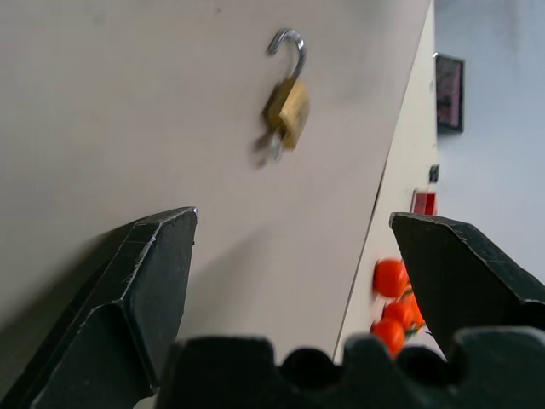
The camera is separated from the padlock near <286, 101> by 0.130 metres.
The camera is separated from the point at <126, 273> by 0.062 metres.
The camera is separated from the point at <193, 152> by 0.104 metres.
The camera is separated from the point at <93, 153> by 0.078 metres.
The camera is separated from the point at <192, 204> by 0.106 metres.
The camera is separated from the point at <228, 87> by 0.113 metres.
